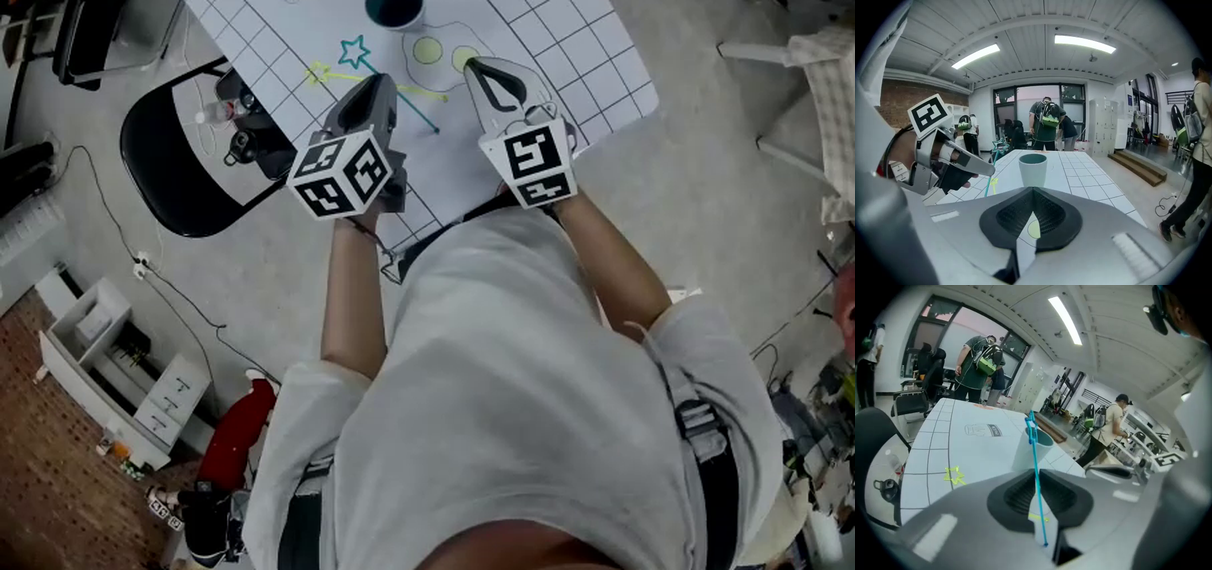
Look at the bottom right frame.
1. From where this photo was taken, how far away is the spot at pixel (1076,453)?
Approximately 249.9cm
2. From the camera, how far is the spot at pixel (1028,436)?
Approximately 16.8cm
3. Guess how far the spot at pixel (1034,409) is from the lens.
Approximately 354.8cm
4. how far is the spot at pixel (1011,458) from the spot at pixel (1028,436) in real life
Approximately 13.4cm
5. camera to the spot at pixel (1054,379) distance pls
Approximately 386.7cm
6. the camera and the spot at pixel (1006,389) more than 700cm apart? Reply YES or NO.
NO
